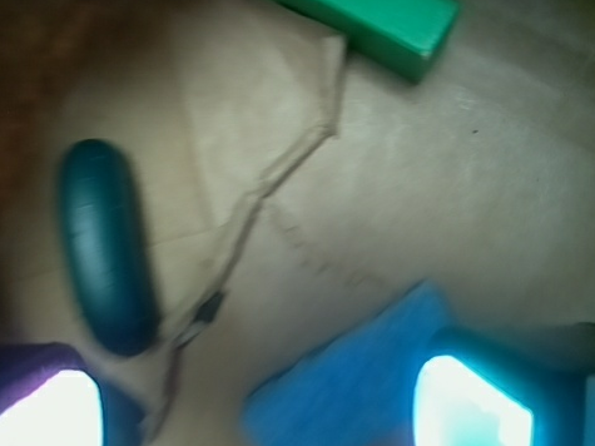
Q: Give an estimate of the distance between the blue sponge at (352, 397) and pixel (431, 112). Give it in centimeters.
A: 8.5
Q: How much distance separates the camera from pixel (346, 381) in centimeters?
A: 11.9
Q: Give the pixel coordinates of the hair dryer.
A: Not found.
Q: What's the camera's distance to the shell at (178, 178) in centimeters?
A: Not in frame.
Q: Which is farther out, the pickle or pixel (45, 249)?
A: pixel (45, 249)
